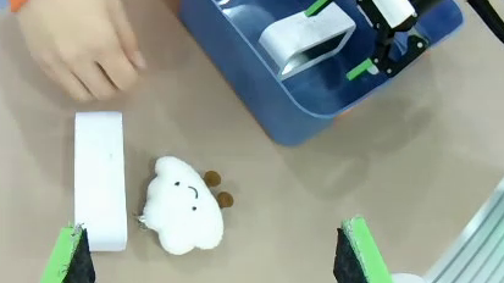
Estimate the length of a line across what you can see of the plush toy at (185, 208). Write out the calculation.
True size ≈ 8.7 cm
Edge pixels: (172, 252), (197, 173)
Size in pixels = √((197 - 172)² + (252 - 173)²) = 83 px
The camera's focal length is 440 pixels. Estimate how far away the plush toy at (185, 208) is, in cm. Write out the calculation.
Distance from the camera = focal length · true size / size in pixels = 440 · 8.7 / 83 = 46.1 cm
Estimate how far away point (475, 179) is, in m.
0.601
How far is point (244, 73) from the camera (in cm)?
52.3
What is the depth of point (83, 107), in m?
0.508
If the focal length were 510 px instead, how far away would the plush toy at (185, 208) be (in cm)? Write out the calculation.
Distance from the camera = focal length · true size / size in pixels = 510 · 8.7 / 83 = 53.5 cm
